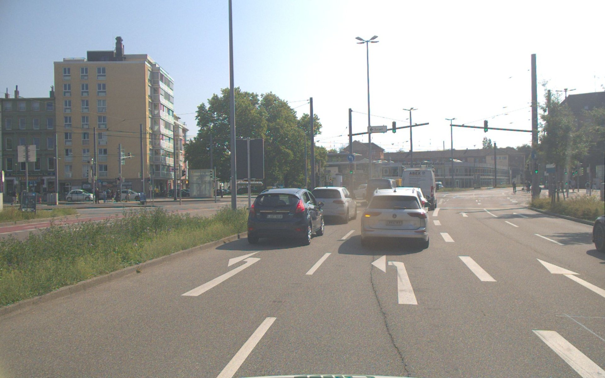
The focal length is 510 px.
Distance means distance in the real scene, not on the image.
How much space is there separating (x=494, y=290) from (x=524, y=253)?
4974 mm

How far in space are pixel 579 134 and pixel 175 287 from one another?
91.8 feet

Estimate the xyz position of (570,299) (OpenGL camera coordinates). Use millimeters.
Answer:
(3666, -1503, -7078)

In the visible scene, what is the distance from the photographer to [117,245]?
387 inches

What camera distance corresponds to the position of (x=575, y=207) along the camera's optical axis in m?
24.0

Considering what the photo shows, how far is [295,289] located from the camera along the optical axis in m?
7.64

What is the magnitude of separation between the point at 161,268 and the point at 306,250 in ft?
12.3

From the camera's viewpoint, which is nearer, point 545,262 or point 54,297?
point 54,297

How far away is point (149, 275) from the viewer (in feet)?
28.6

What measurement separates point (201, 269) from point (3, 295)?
380cm

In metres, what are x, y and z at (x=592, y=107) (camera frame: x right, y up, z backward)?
(11.03, 2.90, -19.66)

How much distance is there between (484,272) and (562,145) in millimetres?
24129

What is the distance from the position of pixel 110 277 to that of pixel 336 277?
365 cm

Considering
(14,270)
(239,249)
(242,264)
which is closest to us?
(14,270)

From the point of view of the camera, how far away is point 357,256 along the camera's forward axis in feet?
36.9

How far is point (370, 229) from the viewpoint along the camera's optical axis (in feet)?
40.1

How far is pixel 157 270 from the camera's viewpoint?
30.2ft

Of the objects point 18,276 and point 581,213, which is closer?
point 18,276

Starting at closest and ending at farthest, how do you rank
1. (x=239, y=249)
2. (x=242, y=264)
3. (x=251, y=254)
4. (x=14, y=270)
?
1. (x=14, y=270)
2. (x=242, y=264)
3. (x=251, y=254)
4. (x=239, y=249)

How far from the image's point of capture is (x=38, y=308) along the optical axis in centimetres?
627

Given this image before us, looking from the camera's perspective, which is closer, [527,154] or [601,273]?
[601,273]

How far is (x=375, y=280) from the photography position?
8331mm

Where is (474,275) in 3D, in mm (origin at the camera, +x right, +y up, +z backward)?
(2934, -1501, -8929)
